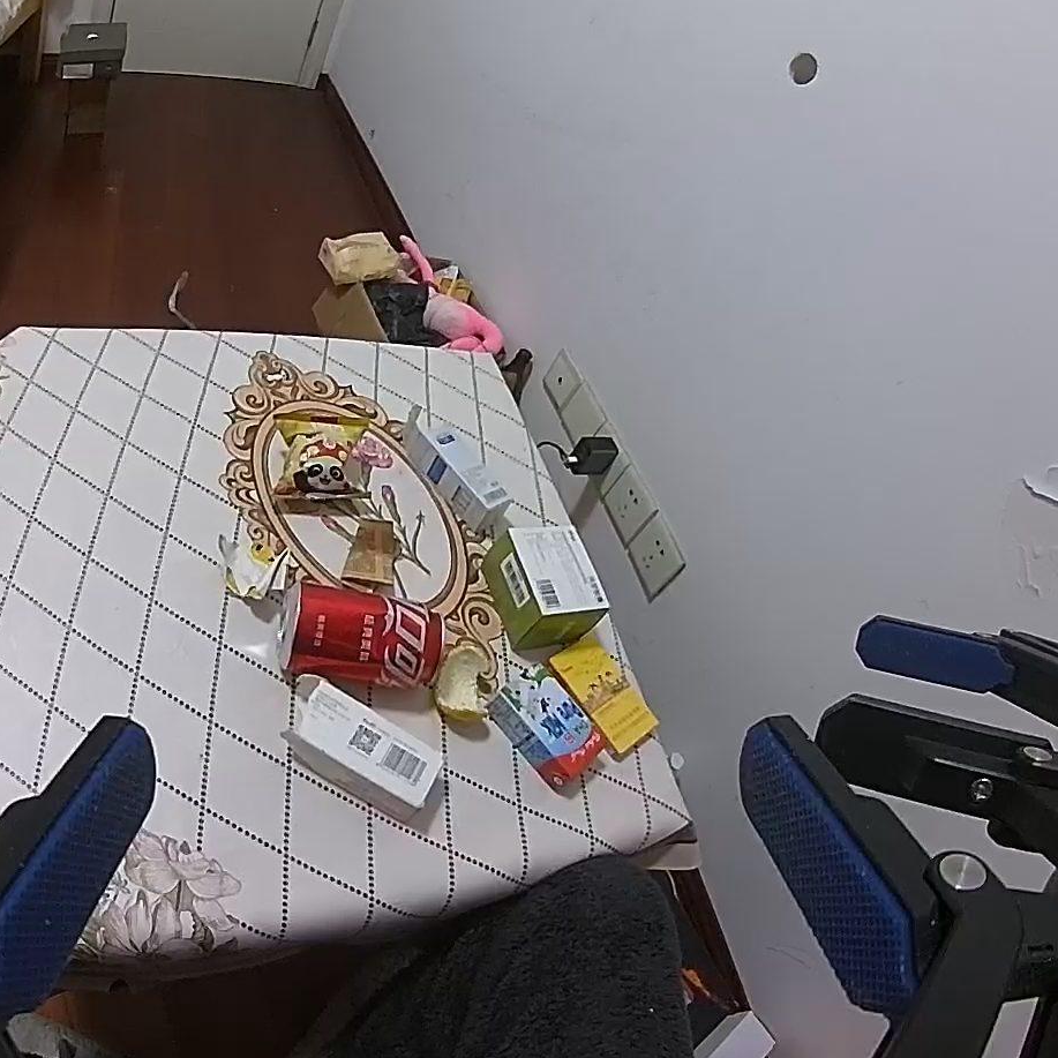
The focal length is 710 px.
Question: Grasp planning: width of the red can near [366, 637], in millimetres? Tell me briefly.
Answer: The red can near [366, 637] is roughly 64 mm across.

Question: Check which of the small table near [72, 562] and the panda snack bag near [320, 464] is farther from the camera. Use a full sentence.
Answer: When the small table near [72, 562] and the panda snack bag near [320, 464] are compared by camera distance, the farther is the panda snack bag.

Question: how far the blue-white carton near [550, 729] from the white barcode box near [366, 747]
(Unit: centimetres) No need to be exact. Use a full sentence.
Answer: Between the blue-white carton near [550, 729] and the white barcode box near [366, 747], the distance is 14 cm.

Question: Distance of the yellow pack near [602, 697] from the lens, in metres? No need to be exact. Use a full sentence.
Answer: From the lens, the yellow pack near [602, 697] is about 0.57 m away.

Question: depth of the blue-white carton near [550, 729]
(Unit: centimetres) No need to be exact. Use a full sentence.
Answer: In camera coordinates, the blue-white carton near [550, 729] has a depth of 51 cm.

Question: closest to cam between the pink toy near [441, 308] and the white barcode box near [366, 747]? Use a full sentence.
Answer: Between the pink toy near [441, 308] and the white barcode box near [366, 747], the lens is nearest to the white barcode box.

